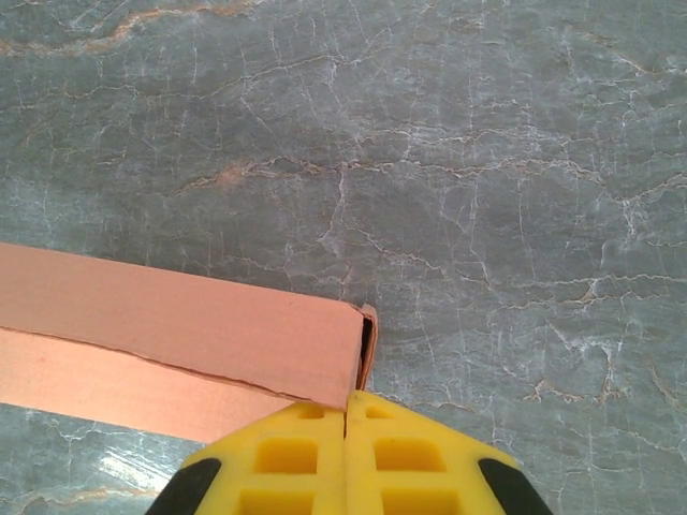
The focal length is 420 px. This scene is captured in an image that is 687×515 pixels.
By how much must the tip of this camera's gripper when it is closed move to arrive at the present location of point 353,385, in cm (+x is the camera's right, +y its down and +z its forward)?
(0.1, -0.4, 0.5)

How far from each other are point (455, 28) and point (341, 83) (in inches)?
2.75

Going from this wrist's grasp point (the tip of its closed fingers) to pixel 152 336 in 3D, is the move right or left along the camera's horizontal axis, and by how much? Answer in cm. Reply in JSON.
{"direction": "left", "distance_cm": 4.8}

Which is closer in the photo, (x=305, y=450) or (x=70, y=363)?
(x=305, y=450)

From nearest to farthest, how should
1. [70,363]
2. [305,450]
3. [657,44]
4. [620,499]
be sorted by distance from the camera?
[305,450], [70,363], [620,499], [657,44]

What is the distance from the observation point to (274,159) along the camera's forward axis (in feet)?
0.749

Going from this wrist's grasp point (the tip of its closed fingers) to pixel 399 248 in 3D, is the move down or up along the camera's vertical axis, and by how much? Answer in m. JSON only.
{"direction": "up", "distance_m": 0.038}

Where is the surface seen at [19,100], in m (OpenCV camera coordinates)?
(-0.192, -0.090, 0.244)

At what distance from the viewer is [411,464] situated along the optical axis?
0.073 metres

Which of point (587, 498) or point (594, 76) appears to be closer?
point (587, 498)

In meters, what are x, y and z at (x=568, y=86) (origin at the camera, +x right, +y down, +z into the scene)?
(0.118, -0.089, 0.222)

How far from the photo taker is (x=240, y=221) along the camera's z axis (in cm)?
22.6

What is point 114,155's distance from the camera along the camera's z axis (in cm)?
23.6

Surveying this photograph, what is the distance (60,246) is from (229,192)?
0.100 m

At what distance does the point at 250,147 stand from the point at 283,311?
0.480 feet

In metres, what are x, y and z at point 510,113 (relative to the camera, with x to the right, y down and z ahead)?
(0.087, -0.075, 0.222)

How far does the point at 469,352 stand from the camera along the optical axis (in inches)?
8.23

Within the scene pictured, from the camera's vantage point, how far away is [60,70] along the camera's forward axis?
24.4 cm

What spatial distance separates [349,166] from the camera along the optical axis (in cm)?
22.5

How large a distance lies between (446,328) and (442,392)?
3.1 cm

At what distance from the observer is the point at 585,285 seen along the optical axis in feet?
0.685

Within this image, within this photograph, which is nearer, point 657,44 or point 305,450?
point 305,450

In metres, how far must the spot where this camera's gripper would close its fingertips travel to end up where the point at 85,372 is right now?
0.066

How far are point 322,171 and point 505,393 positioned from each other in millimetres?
147

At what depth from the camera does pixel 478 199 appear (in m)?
0.218

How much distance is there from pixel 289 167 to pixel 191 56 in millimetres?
90

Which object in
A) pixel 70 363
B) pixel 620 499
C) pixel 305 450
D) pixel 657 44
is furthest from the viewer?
pixel 657 44
